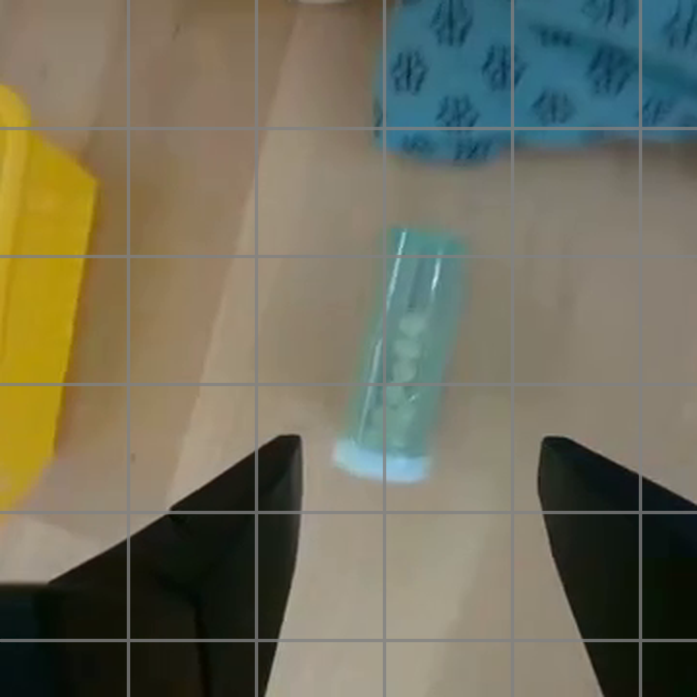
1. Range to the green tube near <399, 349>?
168 mm
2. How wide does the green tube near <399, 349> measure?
22 mm
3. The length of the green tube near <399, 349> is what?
66 mm
